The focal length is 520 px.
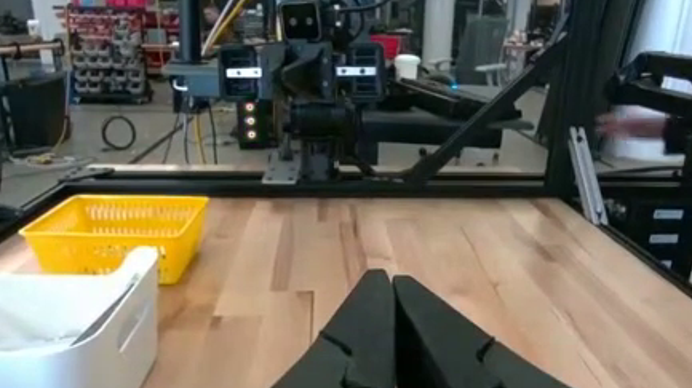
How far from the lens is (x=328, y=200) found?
531 mm

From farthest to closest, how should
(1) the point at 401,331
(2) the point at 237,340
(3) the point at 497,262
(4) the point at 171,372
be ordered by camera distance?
(3) the point at 497,262
(2) the point at 237,340
(4) the point at 171,372
(1) the point at 401,331

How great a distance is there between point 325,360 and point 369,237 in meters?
0.391

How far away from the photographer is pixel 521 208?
1.669 feet

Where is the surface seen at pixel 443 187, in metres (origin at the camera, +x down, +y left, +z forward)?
(-0.007, -0.104, 0.553)

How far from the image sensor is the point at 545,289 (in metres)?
0.382

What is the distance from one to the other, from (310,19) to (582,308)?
0.375 metres

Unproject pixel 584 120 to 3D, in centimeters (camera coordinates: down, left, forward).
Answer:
(-9.1, -29.7, 64.2)

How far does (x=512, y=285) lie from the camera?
1.276ft

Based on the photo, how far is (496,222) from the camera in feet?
1.574

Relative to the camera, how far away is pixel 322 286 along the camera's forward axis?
0.388 meters

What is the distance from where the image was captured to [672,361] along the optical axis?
0.312 m

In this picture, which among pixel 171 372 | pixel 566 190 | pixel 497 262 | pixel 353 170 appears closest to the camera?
pixel 171 372

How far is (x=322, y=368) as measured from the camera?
66mm

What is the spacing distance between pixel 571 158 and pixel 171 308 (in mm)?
499

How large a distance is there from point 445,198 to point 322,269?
0.178 meters

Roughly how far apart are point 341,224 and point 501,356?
412 millimetres

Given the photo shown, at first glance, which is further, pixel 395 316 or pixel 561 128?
pixel 561 128

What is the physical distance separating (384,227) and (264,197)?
0.460 feet

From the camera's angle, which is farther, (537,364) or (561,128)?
(561,128)

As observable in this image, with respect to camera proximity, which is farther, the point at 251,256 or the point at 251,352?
the point at 251,256

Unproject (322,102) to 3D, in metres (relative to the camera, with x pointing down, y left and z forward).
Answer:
(-0.105, 0.028, 0.599)

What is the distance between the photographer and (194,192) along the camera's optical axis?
0.559 metres
